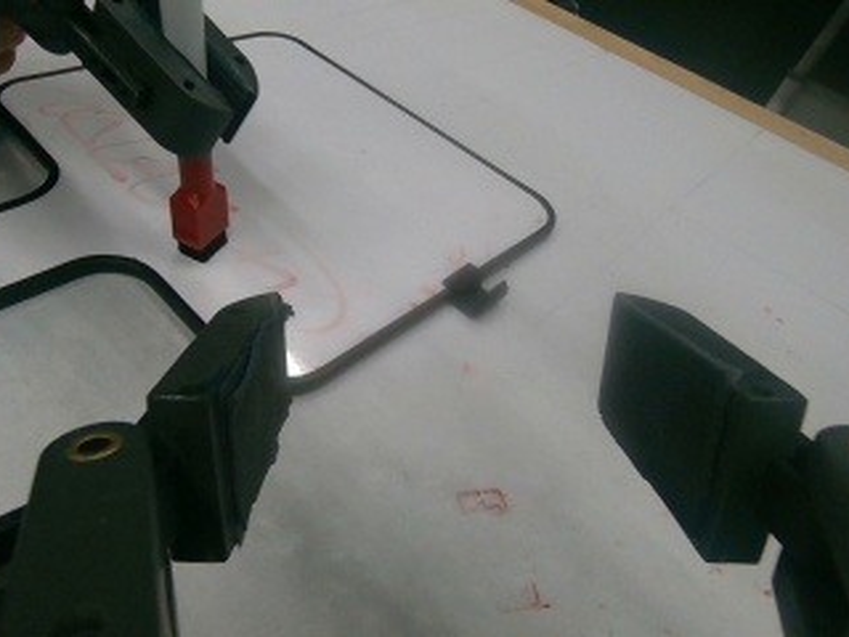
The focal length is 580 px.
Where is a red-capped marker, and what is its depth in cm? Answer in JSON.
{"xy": [200, 200], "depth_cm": 17.9}
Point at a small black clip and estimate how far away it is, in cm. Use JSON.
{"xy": [473, 298], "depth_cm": 21.3}
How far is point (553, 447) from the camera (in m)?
0.177
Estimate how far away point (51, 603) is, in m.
0.047
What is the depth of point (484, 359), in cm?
19.5
